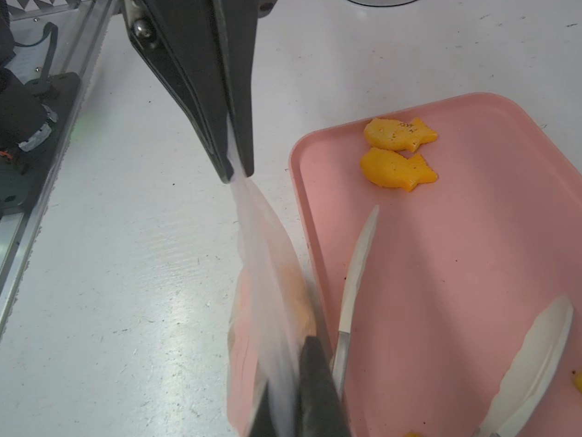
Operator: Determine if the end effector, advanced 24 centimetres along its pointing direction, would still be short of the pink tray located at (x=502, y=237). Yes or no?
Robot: No
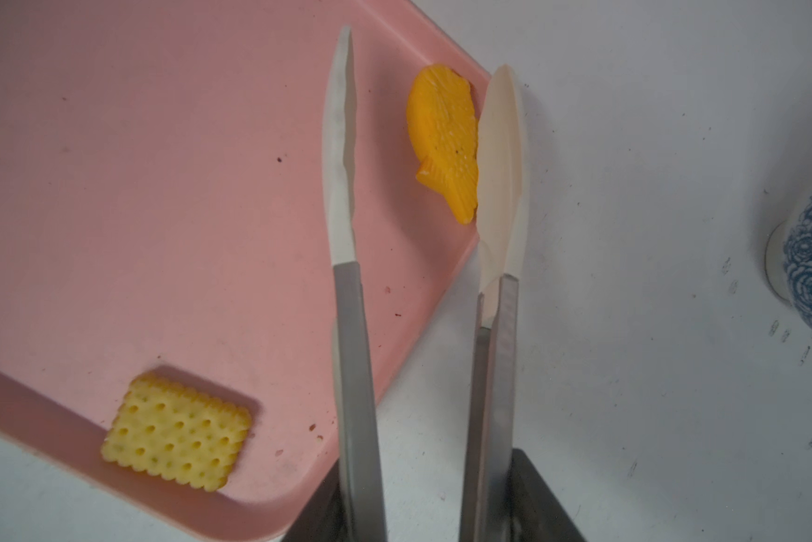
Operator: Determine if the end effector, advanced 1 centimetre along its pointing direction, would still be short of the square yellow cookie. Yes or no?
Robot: Yes
